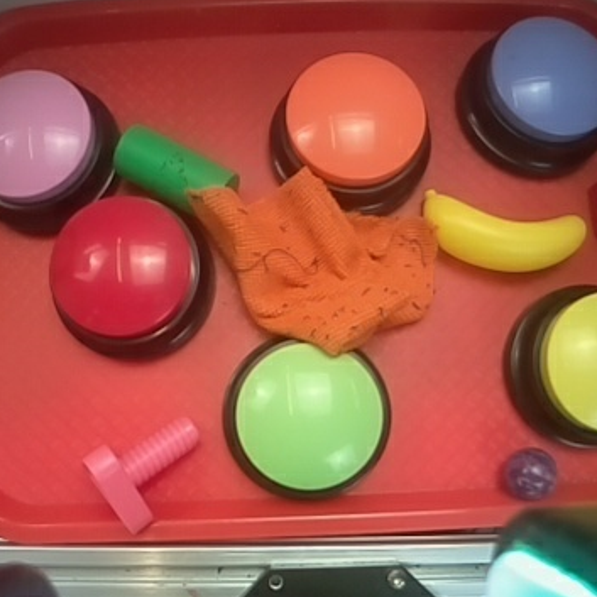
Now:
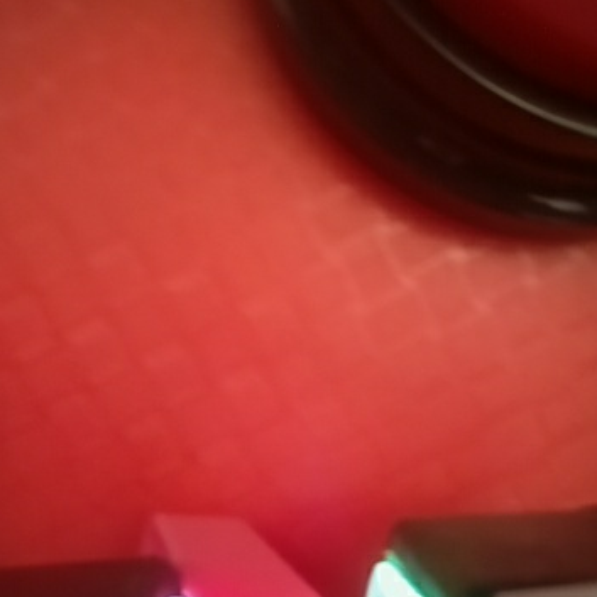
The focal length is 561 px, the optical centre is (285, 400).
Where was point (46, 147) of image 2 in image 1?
[30, 380]
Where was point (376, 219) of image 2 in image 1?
[116, 368]
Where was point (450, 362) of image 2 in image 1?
[148, 397]
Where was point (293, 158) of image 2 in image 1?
[90, 361]
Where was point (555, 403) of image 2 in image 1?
[180, 397]
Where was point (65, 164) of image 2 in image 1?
[35, 382]
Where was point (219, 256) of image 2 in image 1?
[80, 391]
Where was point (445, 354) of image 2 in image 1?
[145, 395]
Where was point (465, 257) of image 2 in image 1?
[142, 369]
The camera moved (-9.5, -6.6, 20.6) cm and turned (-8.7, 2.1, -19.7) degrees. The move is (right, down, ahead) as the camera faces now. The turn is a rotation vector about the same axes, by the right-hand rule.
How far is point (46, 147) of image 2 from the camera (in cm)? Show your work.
In image 1: (30, 380)
Lens distortion: too large to triangulate
Estimated depth: about 7.5 cm
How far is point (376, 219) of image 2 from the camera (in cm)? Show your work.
In image 1: (116, 368)
Lens distortion: small
With the camera's turn undone = (116, 368) rotated by (8.7, -2.1, 19.7) degrees = (125, 220)
Disparity in x = 125 - 376 = -251 px
Pixels from centre = 125 - 285 = -160 px
Depth = (focal length * move right - pixels from centre * move ahead) / disparity = (561 * (-9.5) - (-160) * 20.6) / (-251) = (-5329.5 - (-3296)) / (-251) = -2033.5 / (-251) = 8.1 cm
